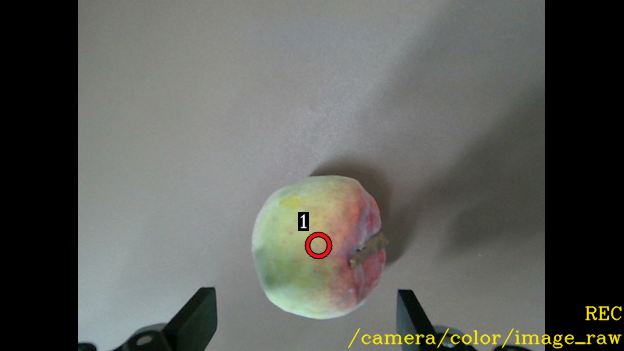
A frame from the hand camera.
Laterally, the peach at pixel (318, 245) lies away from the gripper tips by 0.5 centimeters right.
